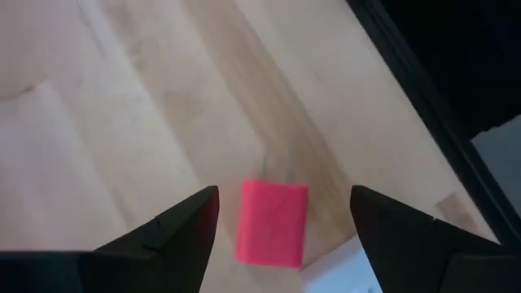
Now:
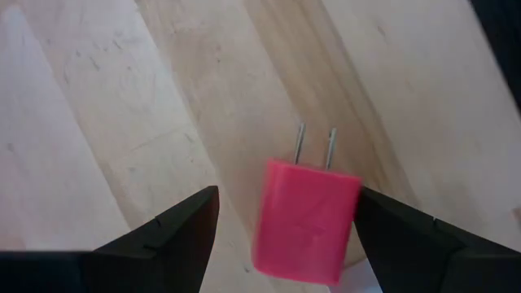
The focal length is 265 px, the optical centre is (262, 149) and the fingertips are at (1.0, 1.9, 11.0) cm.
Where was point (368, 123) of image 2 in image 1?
[316, 146]
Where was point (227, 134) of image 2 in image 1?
[211, 165]
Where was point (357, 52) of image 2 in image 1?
[303, 93]
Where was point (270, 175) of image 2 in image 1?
[244, 191]
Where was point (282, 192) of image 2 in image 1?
[254, 202]
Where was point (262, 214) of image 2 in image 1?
[241, 220]
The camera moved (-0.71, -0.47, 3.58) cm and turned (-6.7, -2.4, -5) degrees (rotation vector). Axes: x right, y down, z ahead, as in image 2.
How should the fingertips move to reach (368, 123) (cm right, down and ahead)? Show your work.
Match in image 1: (316, 146)
Lens distortion: small
Without the rotation = (316, 146) rotated by (6.7, 2.4, 5) degrees = (330, 120)
Disparity in x = 330 - 368 = -38 px
Pixels from centre = 330 - 262 = 68 px
Depth = (focal length * move right - pixels from centre * move ahead) / disparity = (265 * (-0.71) - 68 * 3.58) / (-38) = (-188.15 - 243.44) / (-38) = -431.59 / (-38) = 11.4 cm
Right of the camera = (x - centre x) * depth / focal length = (368 - 262) * 11.4 / 265 = 4.6 cm
Down from the camera = (y - centre y) * depth / focal length = (123 - 149) * 11.4 / 265 = -1.1 cm
Offset = (right, down, depth) - fingertips = (4.6, -1.1, 11.4) - (1.0, 1.9, 11.0) = (3.6, -3.0, 0.4) cm
Would closing now pinch that exact spot? no
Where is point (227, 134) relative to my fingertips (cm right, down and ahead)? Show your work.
Match in image 1: (211, 165)
Lens distortion: small
Without the rotation = (211, 165) rotated by (6.7, 2.4, 5) degrees = (223, 130)
Disparity in x = 223 - 227 = -4 px, too small to triangulate
Estimated depth ≈ 11.6 cm
Right of the camera = (x - centre x) * depth / focal length = (227 - 262) * 11.6 / 265 = -1.5 cm
Down from the camera = (y - centre y) * depth / focal length = (134 - 149) * 11.6 / 265 = -0.7 cm
Offset = (right, down, depth) - fingertips = (-1.5, -0.7, 11.6) - (1.0, 1.9, 11.0) = (-2.5, -2.6, 0.6) cm
Would closing now pinch that exact spot? no
